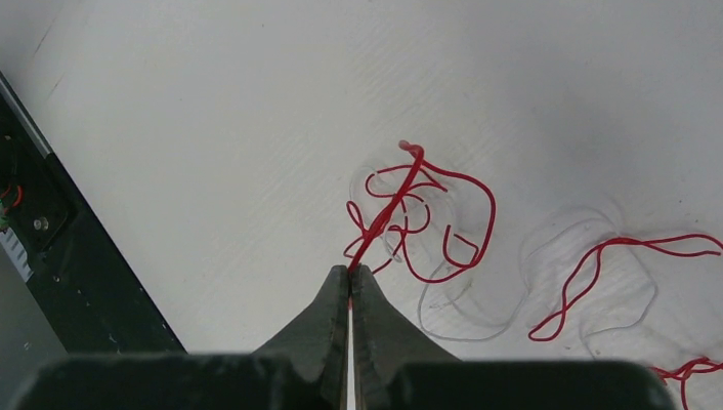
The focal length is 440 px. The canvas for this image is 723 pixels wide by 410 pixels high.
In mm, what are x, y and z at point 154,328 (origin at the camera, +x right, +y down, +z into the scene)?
(-190, 112, 390)

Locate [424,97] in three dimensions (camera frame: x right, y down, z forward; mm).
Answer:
(40, -70, 288)

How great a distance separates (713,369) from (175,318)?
38.6 cm

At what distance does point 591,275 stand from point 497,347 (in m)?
0.075

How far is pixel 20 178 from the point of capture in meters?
0.424

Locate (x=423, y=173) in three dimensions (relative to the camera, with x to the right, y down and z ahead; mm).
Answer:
(40, -21, 293)

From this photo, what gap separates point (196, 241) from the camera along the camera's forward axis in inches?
14.35

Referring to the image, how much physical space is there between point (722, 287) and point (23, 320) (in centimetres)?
61.1

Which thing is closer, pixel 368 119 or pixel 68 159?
pixel 368 119

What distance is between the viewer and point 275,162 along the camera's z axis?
33.1 cm

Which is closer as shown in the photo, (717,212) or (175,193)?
(717,212)

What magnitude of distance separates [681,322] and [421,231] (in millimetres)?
158

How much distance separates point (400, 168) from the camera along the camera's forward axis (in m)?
0.298

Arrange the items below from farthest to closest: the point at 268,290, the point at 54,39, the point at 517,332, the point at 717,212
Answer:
1. the point at 54,39
2. the point at 268,290
3. the point at 517,332
4. the point at 717,212

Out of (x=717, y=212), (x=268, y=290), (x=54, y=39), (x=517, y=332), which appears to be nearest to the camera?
(x=717, y=212)

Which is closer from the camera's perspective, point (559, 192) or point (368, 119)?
point (559, 192)

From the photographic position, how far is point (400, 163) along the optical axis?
297 mm

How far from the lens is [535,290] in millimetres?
275

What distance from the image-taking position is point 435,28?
11.06 inches

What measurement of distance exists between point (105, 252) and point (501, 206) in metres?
0.354

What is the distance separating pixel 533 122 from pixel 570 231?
2.73 inches

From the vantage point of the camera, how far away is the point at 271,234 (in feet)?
1.108

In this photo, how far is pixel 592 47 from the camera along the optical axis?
251mm
